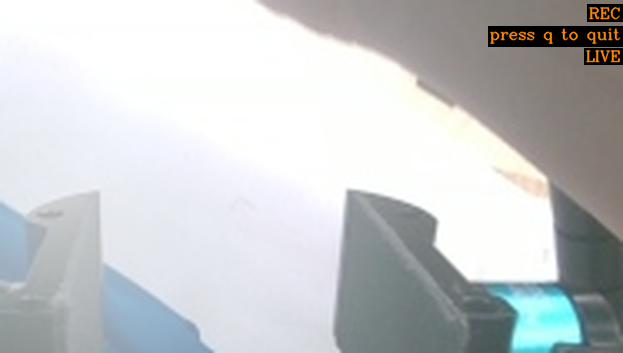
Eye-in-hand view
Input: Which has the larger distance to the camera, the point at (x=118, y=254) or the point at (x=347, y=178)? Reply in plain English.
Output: Of the point at (x=118, y=254) and the point at (x=347, y=178), the more distant from the viewpoint is the point at (x=347, y=178).
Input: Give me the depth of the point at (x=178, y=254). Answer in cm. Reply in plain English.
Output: The point at (x=178, y=254) has a depth from the camera of 18.5 centimeters.
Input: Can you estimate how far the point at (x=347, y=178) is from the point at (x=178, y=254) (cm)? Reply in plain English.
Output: The point at (x=178, y=254) and the point at (x=347, y=178) sit about 7.9 centimeters from each other.
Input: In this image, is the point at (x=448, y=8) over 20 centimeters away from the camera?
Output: No.
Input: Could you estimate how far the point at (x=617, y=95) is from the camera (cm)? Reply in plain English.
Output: Measured from the camera, the point at (x=617, y=95) is 11.8 centimeters away.
